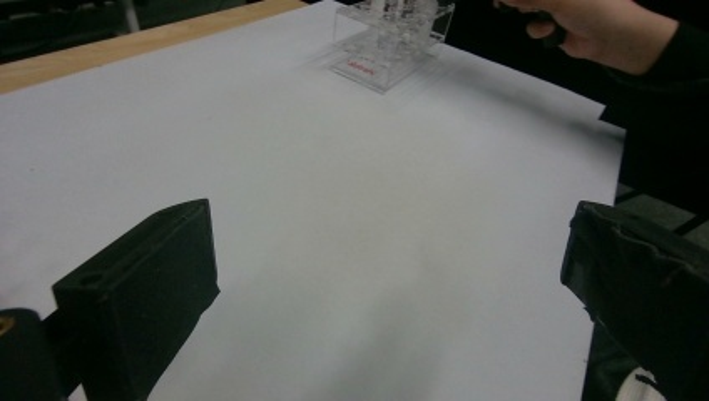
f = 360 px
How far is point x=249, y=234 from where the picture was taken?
Maybe 254 millimeters.
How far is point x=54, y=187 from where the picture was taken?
Maybe 258 millimeters.
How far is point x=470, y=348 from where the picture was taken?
Maybe 218 millimeters.
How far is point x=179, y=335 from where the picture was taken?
Maybe 75 millimeters.
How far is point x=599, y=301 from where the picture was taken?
Maybe 77 millimeters.
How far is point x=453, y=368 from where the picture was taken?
Maybe 208 millimeters.
